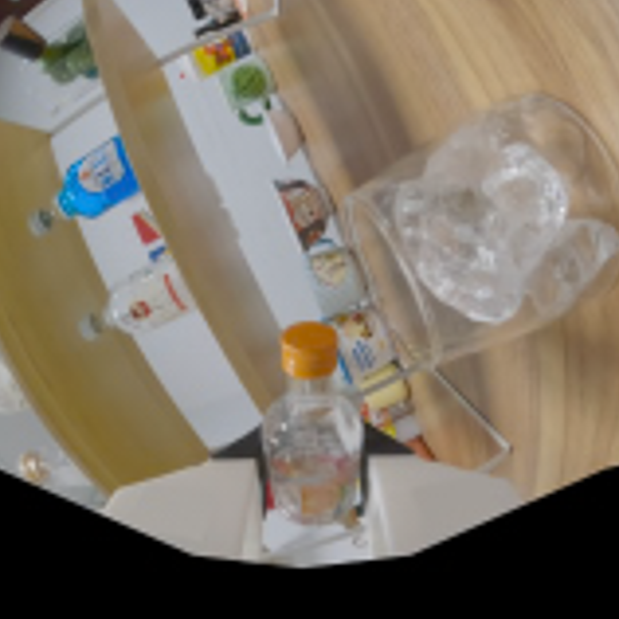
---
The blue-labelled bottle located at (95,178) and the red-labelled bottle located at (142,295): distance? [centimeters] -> About 7.6 centimetres, straight-line.
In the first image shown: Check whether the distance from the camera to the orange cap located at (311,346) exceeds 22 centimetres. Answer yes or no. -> no
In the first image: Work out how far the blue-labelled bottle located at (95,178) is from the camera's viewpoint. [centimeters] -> The blue-labelled bottle located at (95,178) sits about 15.9 centimetres away.
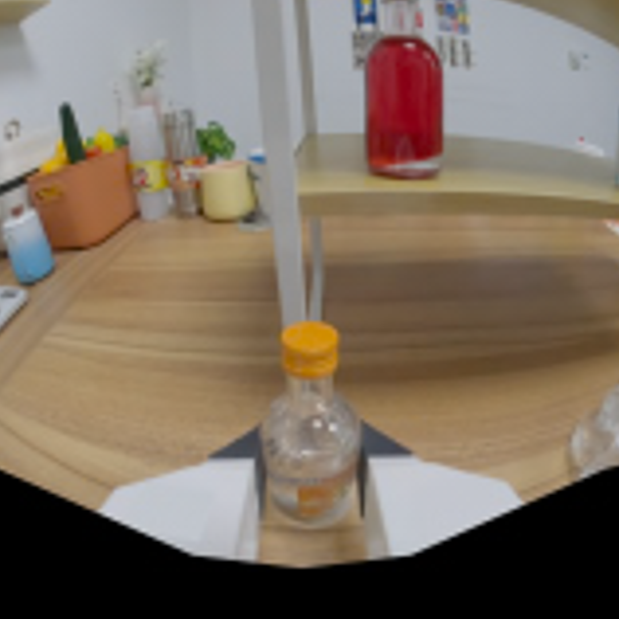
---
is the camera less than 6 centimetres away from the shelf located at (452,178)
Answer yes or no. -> no
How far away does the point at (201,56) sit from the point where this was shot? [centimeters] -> 148.3 centimetres.
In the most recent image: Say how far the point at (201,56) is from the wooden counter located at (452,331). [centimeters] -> They're about 201.1 centimetres apart.
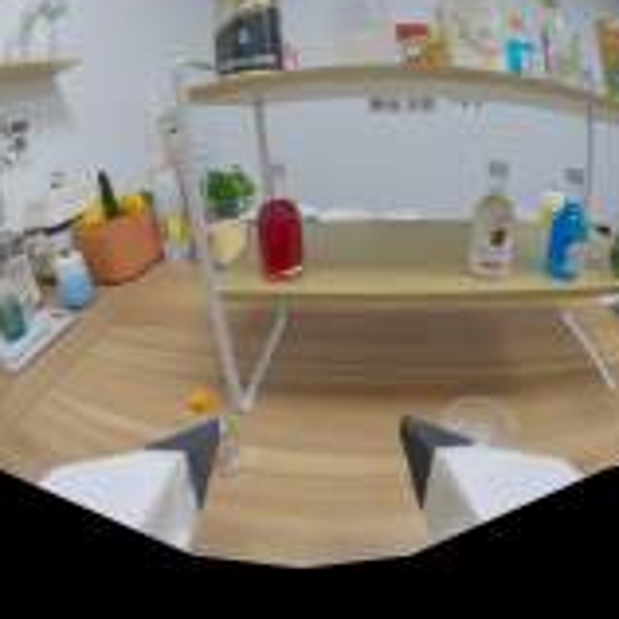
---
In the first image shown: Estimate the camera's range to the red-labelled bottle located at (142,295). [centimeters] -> 18.7 centimetres, roughly.
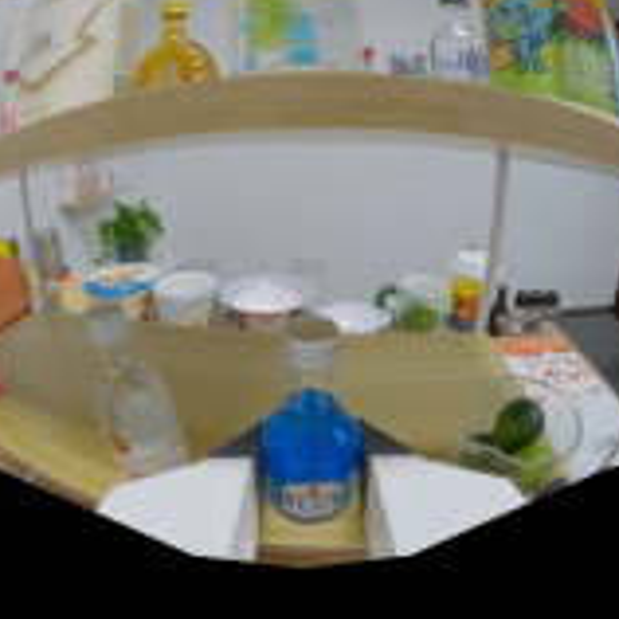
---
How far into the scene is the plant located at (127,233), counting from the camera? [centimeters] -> Looks like 123.0 centimetres.
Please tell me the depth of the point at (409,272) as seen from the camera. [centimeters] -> I'd estimate 200.4 centimetres.
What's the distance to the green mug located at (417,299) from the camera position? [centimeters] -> 53.7 centimetres, roughly.
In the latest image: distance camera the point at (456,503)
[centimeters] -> About 6.8 centimetres from the camera.
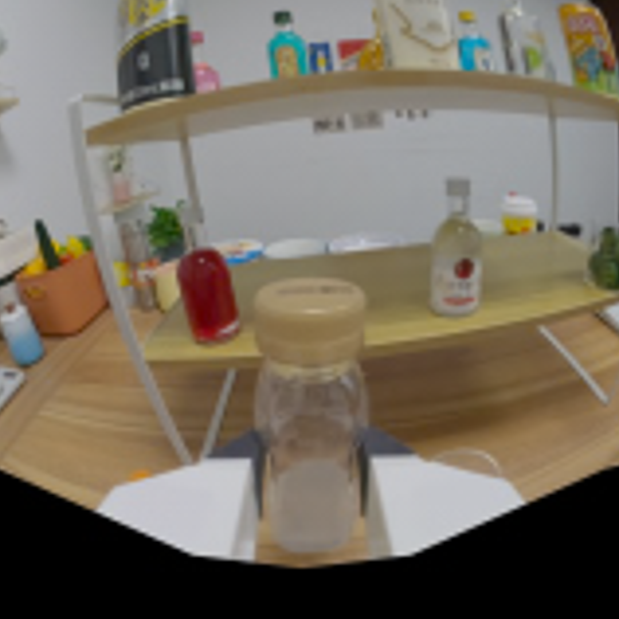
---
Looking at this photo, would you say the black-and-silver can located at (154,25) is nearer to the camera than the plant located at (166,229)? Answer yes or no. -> yes
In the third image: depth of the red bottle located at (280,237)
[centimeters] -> The depth is 27.4 centimetres.
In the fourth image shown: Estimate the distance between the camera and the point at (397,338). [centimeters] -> About 29.3 centimetres from the camera.
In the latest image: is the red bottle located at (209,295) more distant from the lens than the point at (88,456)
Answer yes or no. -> no
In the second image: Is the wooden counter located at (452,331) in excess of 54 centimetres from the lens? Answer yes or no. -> no
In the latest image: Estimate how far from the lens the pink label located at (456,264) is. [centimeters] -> About 21.7 centimetres from the camera.
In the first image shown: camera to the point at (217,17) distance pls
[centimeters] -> 45.5 centimetres, roughly.
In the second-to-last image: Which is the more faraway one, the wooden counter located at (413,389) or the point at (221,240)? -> The point at (221,240) lies farther out.
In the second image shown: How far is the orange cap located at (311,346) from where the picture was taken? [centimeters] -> I'd estimate 9.4 centimetres.
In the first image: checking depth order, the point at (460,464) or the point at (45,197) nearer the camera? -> I'd say the point at (45,197).
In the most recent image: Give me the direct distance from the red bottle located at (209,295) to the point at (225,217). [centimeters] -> I get 193.1 centimetres.
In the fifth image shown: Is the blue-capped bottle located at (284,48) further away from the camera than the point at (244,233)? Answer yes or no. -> no
